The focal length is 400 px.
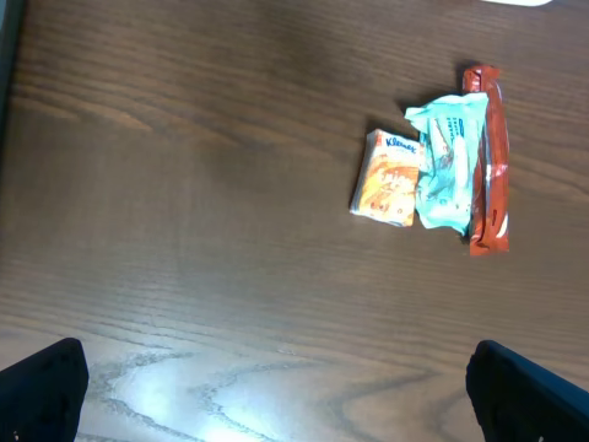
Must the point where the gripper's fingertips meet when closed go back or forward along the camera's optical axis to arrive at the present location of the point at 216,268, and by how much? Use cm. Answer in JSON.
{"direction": "forward", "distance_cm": 24.4}

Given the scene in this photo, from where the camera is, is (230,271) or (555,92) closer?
(230,271)

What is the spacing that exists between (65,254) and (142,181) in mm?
87

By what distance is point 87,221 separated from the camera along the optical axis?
1.055ft

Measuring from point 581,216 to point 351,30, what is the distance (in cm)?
29.2

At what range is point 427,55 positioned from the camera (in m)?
0.39

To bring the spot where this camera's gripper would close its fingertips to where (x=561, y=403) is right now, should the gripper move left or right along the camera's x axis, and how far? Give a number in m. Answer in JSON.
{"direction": "right", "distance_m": 0.050}

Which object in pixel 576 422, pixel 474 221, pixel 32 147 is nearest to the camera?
pixel 576 422

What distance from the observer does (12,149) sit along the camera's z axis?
314mm

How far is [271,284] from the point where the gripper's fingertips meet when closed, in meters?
0.25

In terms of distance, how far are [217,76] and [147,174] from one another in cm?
10.6

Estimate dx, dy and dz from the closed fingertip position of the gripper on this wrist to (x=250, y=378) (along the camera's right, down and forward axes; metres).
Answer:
(-0.032, 0.101, 0.244)

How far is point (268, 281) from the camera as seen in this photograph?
34.6cm

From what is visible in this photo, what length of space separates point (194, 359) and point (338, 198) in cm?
18.7

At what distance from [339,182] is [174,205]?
0.480 ft

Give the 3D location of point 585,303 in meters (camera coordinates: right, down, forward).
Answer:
(0.287, 0.082, 0.402)

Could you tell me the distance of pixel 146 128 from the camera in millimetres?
335

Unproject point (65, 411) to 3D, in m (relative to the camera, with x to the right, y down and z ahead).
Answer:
(-0.051, 0.042, 0.085)

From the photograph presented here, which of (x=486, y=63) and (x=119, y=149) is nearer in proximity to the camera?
(x=119, y=149)

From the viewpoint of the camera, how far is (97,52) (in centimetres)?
33.1

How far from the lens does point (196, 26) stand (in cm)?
34.8

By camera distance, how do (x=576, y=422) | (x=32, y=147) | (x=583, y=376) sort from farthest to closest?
(x=583, y=376), (x=32, y=147), (x=576, y=422)

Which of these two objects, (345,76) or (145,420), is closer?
(145,420)

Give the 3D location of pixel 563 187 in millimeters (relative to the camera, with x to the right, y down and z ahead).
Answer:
(268, -34, 405)

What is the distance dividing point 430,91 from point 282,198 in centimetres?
17.6

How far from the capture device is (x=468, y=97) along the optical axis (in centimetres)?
35.5

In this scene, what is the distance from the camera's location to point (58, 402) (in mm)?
82
